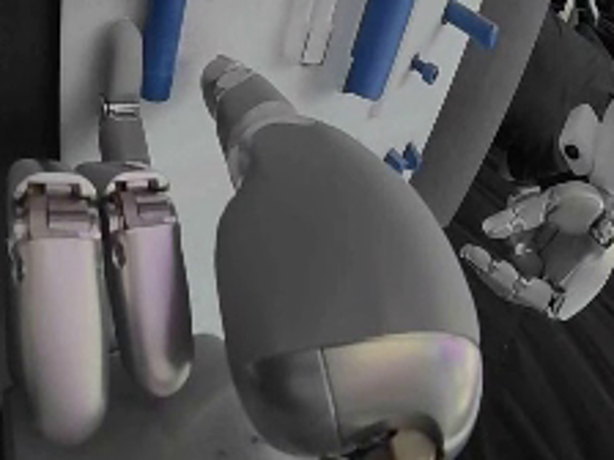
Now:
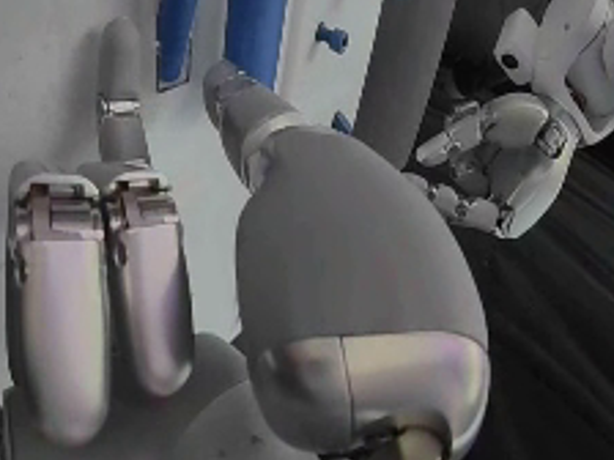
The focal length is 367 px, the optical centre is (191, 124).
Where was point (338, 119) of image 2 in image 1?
[409, 150]
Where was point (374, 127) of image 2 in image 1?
[432, 172]
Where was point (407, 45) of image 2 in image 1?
[474, 103]
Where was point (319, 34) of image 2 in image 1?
[414, 63]
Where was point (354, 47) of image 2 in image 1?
[439, 84]
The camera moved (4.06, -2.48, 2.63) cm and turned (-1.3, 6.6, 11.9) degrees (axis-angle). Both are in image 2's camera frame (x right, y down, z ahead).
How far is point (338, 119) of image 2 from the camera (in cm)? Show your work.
Same point in image 1: (409, 150)
Lens distortion: too large to triangulate
Depth by eye: about 30.2 cm
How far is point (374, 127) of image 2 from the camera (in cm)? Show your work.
Same point in image 1: (432, 172)
Lens distortion: too large to triangulate
Depth by eye: about 43.8 cm
